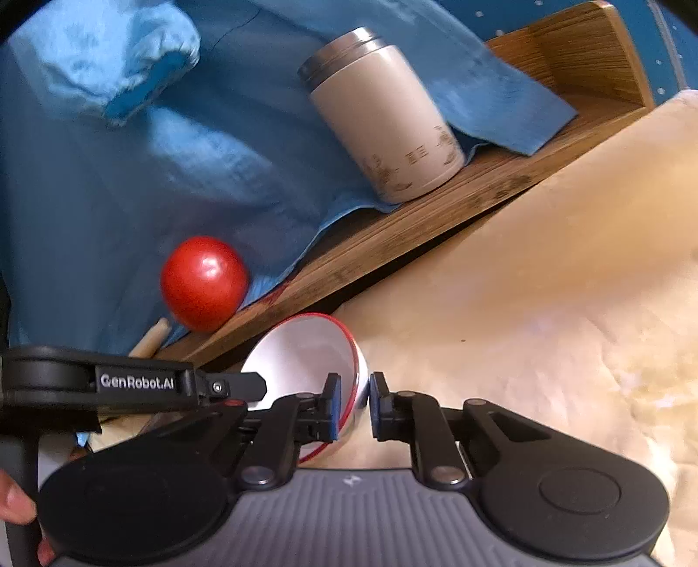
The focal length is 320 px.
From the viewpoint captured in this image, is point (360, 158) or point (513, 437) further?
point (360, 158)

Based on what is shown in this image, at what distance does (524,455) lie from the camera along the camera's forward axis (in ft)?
0.188

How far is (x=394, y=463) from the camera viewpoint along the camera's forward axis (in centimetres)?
13.9

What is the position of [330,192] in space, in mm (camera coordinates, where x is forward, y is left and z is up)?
(237, 18, 85)

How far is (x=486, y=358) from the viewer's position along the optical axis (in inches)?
6.08

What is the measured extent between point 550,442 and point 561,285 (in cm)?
11.2

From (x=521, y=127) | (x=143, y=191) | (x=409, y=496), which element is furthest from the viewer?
(x=143, y=191)

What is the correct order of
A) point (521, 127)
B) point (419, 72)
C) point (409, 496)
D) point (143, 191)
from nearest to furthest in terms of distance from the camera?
point (409, 496), point (521, 127), point (419, 72), point (143, 191)

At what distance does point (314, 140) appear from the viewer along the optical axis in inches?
8.77

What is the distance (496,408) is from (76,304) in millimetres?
431

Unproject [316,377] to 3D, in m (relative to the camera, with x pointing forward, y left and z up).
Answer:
(0.176, 0.021, -0.041)

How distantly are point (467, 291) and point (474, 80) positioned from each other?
15.3cm

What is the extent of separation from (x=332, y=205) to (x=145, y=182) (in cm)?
15.2

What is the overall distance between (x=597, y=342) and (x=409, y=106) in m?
0.158

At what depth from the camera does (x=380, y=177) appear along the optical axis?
18.7 centimetres

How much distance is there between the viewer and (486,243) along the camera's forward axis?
0.161 metres

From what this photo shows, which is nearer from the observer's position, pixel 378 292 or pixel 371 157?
pixel 371 157

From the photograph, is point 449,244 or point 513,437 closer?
point 513,437

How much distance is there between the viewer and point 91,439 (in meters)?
0.332

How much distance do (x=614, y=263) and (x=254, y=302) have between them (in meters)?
0.226

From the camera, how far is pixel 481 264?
0.544 ft

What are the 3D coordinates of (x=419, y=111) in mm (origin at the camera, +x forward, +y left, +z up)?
(160, -37, 110)

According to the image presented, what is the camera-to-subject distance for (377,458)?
147 millimetres
